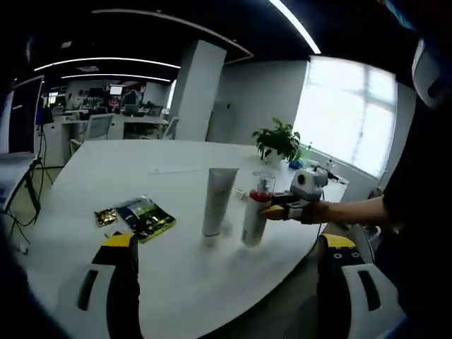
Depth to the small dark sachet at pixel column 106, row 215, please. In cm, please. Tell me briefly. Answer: The small dark sachet at pixel column 106, row 215 lies at roughly 27.5cm from the camera.
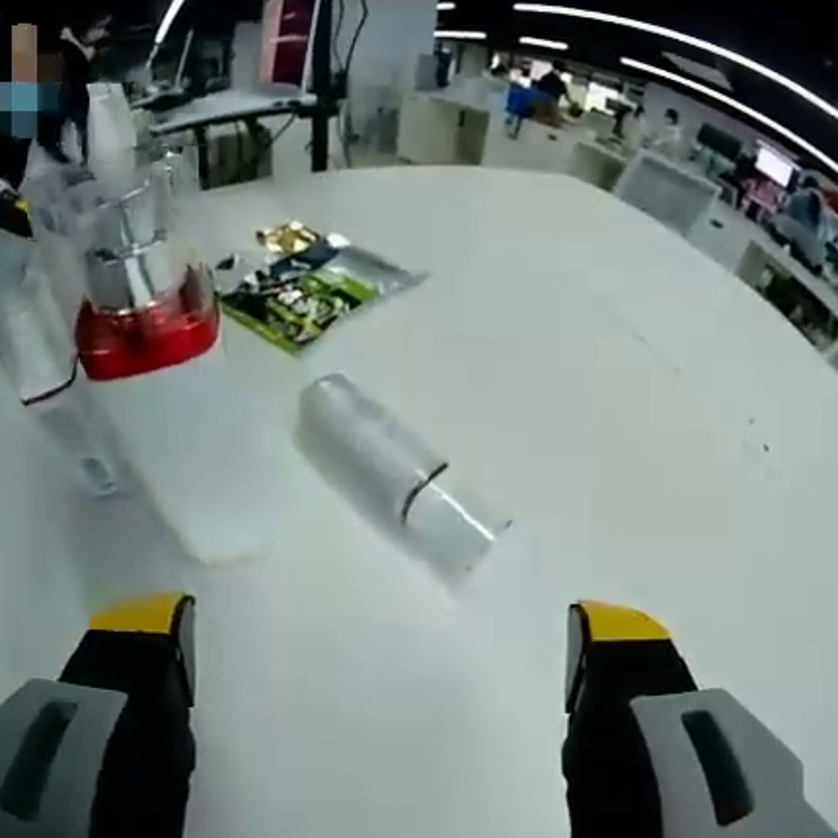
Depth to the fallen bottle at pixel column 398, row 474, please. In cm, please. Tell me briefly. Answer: The fallen bottle at pixel column 398, row 474 lies at roughly 18.5cm from the camera.
